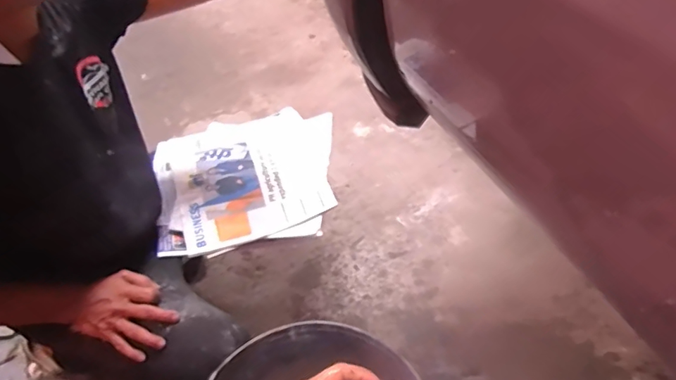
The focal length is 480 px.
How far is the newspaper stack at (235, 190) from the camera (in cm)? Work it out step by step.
Endpoints: (158, 185), (330, 150)
Physical span: about 36.2 cm
Span in pixels = sqrt((330 - 158)^2 + (185 - 150)^2) = 176 px
Depth = focal length * physical span / span in pixels = 480 * 36.2 / 176 = 98.7 cm
